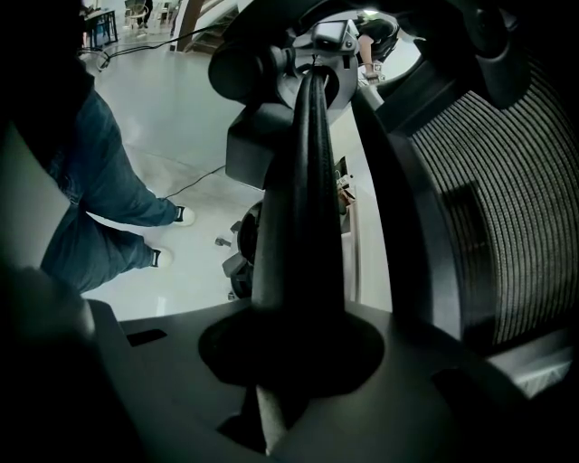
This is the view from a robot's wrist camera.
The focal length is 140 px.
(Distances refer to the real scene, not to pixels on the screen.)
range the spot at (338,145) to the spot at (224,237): 120.8 cm.
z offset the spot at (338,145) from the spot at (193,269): 23.1 cm.
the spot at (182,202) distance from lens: 85.1 cm.
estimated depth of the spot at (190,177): 90.2 cm.
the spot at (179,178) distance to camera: 85.0 cm.
